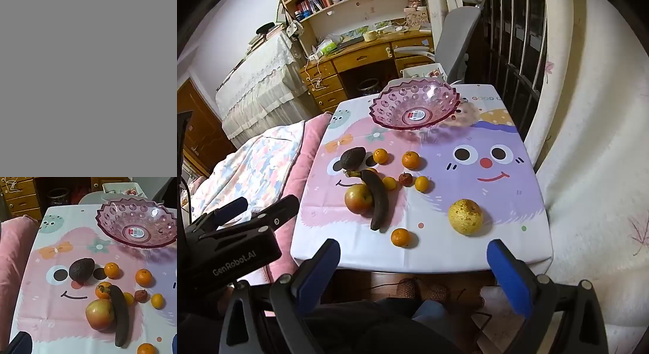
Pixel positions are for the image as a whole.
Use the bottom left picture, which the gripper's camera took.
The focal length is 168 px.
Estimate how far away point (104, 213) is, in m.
0.530
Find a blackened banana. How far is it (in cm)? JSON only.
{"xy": [119, 316], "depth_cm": 36.3}
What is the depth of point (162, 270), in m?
0.466
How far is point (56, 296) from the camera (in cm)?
42.7
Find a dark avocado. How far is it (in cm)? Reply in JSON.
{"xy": [81, 269], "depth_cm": 40.9}
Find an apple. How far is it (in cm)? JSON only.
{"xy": [100, 314], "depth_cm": 33.6}
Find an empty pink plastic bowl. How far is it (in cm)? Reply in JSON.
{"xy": [138, 224], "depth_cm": 57.4}
